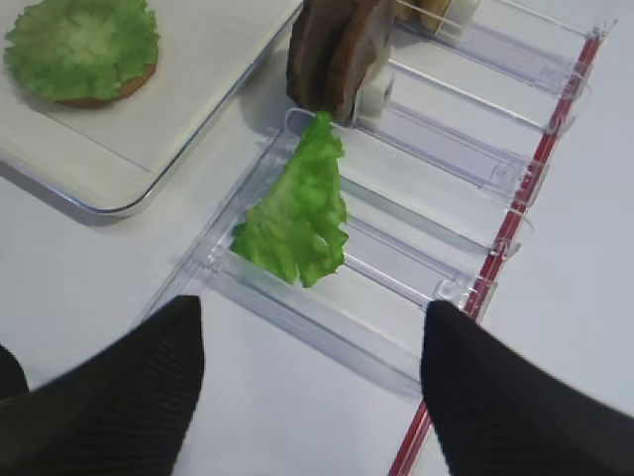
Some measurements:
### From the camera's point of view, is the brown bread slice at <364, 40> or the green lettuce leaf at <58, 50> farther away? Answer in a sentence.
Depth comparison of the green lettuce leaf at <58, 50> and the brown bread slice at <364, 40>: the farther is the green lettuce leaf.

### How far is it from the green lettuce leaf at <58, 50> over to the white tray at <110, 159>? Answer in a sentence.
The Euclidean distance from the green lettuce leaf at <58, 50> to the white tray at <110, 159> measures 98 mm.

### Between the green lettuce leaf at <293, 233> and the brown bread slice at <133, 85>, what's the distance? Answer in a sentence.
Taking depth into account, the green lettuce leaf at <293, 233> and the brown bread slice at <133, 85> are 191 mm apart.

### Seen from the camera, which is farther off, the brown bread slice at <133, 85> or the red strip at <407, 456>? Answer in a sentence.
Of the pair the brown bread slice at <133, 85> and the red strip at <407, 456>, the one farther out is the brown bread slice.

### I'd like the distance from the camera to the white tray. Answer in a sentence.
The estimated depth of the white tray from the camera is 355 mm.

